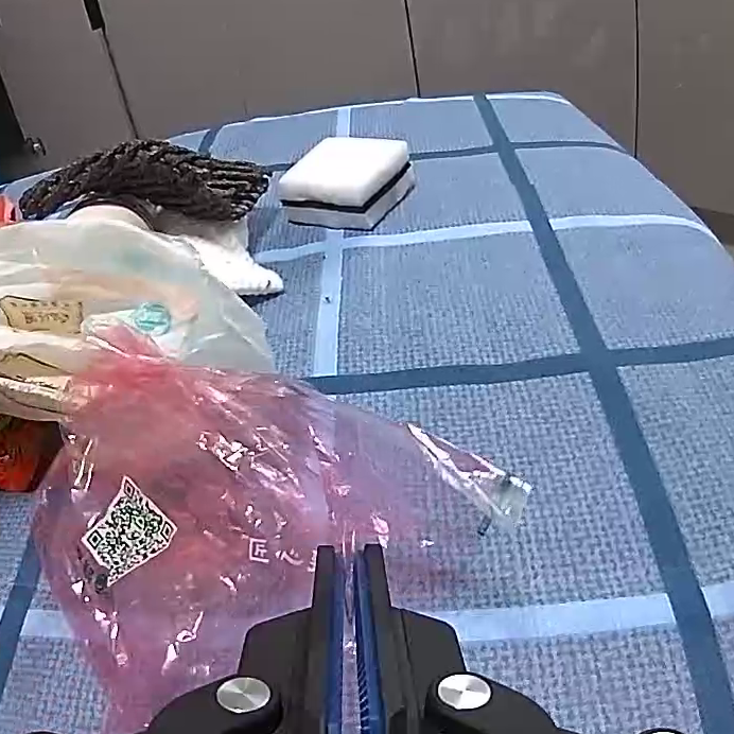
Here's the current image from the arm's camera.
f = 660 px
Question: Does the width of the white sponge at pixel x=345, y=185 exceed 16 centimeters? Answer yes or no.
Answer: no

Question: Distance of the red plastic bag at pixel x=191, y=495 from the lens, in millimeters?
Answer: approx. 160 millimeters

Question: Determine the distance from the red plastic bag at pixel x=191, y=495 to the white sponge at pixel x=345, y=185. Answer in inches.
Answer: approx. 8.6 inches

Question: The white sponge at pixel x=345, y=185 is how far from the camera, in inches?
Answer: approx. 12.8 inches

